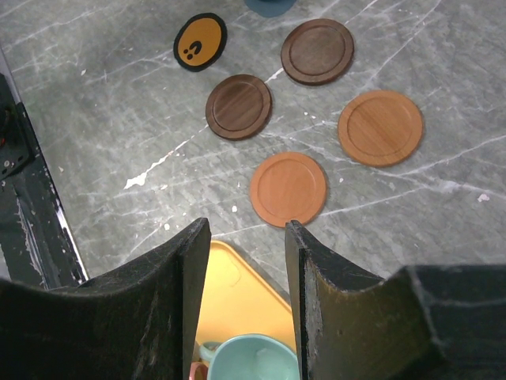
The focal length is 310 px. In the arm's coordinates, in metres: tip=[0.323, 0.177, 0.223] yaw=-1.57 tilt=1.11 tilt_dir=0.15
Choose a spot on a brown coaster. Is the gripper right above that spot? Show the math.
Brown coaster: at (380, 127)
Where the gripper would land: (308, 240)
Gap right in the picture ≈ 0.085 m
Gap up in the picture ≈ 0.125 m
Picture right, in the arm's axes = (cos(yaw), sin(yaw)) = (cos(-1.57), sin(-1.57)) = (0.001, -1.000)
Picture up, in the arm's axes = (-sin(yaw), cos(yaw)) = (1.000, 0.001)
Move = gap right × picture right + gap up × picture up = 0.085 × (0.001, -1.000) + 0.125 × (1.000, 0.001) = (0.125, -0.085) m
Target = tip + move = (0.323, 0.177) + (0.125, -0.085) = (0.448, 0.092) m
Length of the move = √(0.125² + (-0.085)²) = 0.151 m
Lined up (within 0.02 m)? 0.151 ≥ 0.02, so no
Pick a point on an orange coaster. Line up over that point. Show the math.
Orange coaster: at (288, 182)
Where the gripper would land: (308, 240)
Gap right in the picture ≈ -0.020 m
Gap up in the picture ≈ 0.067 m
Picture right, in the arm's axes = (cos(yaw), sin(yaw)) = (cos(-1.57), sin(-1.57)) = (0.001, -1.000)
Picture up, in the arm's axes = (-sin(yaw), cos(yaw)) = (1.000, 0.001)
Move = gap right × picture right + gap up × picture up = -0.020 × (0.001, -1.000) + 0.067 × (1.000, 0.001) = (0.067, 0.020) m
Target = tip + move = (0.323, 0.177) + (0.067, 0.020) = (0.390, 0.197) m
Length of the move = √(0.067² + 0.020²) = 0.070 m
Lined up already (within 0.02 m)? 0.070 ≥ 0.02, so no
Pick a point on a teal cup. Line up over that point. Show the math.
Teal cup: at (251, 356)
Where the gripper would land: (308, 240)
Gap right in the picture ≈ -0.060 m
Gap up in the picture ≈ -0.121 m
Picture right, in the arm's axes = (cos(yaw), sin(yaw)) = (cos(-1.57), sin(-1.57)) = (0.001, -1.000)
Picture up, in the arm's axes = (-sin(yaw), cos(yaw)) = (1.000, 0.001)
Move = gap right × picture right + gap up × picture up = -0.060 × (0.001, -1.000) + (-0.121) × (1.000, 0.001) = (-0.121, 0.060) m
Target = tip + move = (0.323, 0.177) + (-0.121, 0.060) = (0.202, 0.237) m
Length of the move = √((-0.121)² + 0.060²) = 0.135 m
Lined up already (within 0.02 m)? 0.135 ≥ 0.02, so no
